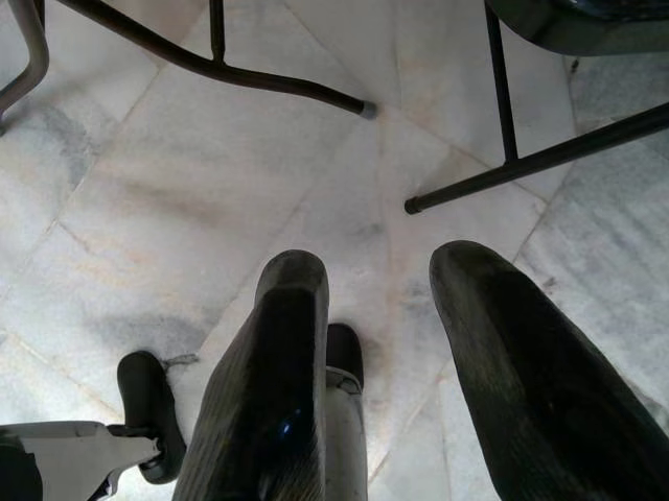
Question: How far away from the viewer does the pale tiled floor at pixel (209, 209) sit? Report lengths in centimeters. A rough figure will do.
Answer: ~66 cm

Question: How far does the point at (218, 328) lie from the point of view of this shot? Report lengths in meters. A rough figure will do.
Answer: ~0.65 m

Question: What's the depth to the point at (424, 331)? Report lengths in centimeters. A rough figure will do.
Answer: ~63 cm

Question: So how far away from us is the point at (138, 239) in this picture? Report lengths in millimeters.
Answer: ~666 mm

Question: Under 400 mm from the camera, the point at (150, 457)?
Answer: No

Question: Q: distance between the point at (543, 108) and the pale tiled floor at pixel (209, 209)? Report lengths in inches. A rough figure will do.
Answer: ~22 in

